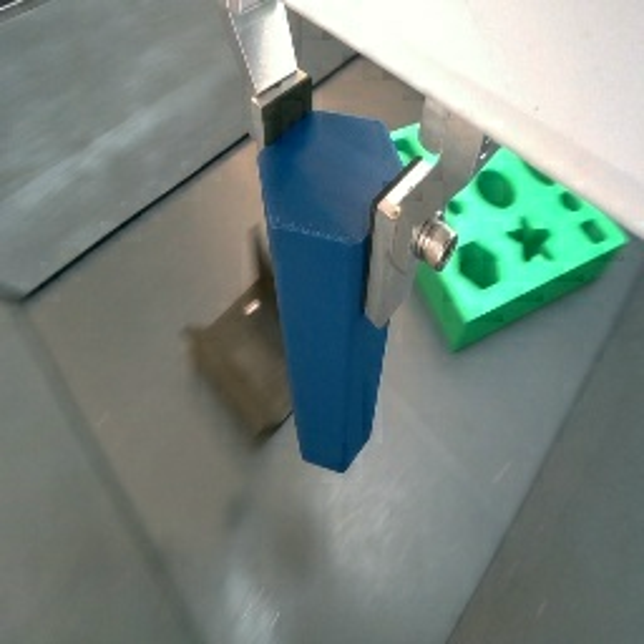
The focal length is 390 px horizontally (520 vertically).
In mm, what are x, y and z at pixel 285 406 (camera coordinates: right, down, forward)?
(-30, 65, 405)

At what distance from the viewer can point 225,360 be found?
0.411 meters

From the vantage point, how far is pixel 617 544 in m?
0.303

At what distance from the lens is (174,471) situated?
14.99 inches

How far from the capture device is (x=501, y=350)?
1.466ft

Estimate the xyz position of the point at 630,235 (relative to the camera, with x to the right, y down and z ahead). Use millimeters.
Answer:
(425, -88, 524)

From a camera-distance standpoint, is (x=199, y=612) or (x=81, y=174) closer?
(x=199, y=612)

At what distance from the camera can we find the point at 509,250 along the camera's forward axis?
0.443 meters

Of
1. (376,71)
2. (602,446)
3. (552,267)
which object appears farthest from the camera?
(376,71)

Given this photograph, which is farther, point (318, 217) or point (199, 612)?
point (199, 612)

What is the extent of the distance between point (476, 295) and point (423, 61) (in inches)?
14.60

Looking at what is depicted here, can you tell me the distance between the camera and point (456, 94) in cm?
7.4

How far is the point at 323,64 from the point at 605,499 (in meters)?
0.582

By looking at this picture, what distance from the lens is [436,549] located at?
358mm

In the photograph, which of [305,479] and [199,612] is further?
[305,479]

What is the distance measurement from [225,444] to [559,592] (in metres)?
0.302

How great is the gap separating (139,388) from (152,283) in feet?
0.346

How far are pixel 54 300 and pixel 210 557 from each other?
297mm

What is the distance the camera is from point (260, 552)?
1.160 ft

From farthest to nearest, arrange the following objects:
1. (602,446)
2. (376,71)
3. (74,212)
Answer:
(376,71), (74,212), (602,446)

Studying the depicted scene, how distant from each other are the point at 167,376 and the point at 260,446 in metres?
0.119

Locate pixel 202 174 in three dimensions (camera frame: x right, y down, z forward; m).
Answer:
(-0.158, -0.155, 0.550)

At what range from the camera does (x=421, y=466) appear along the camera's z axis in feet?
1.278
